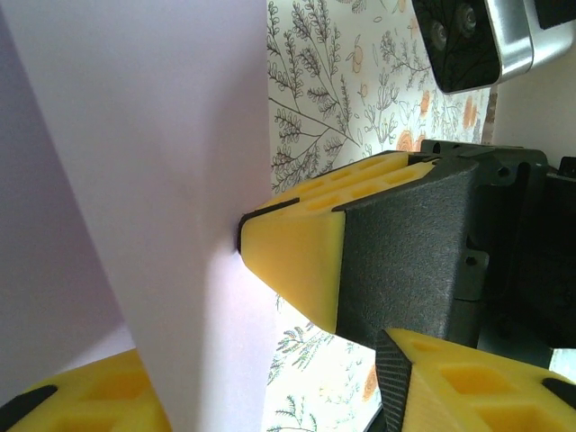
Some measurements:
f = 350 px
In which direction and by how much should the end effector translate sideways to align with the paper seen at (163, 72)?
a. 37 millimeters left
b. 37 millimeters right
a. 37 millimeters left
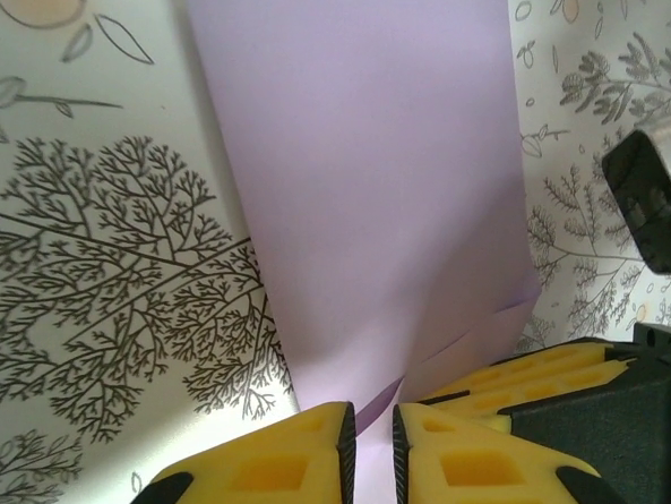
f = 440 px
In which direction and by how much should the end effector translate sideways to align with the paper seen at (366, 102)? Report lengths in millimetres.
2 millimeters left.
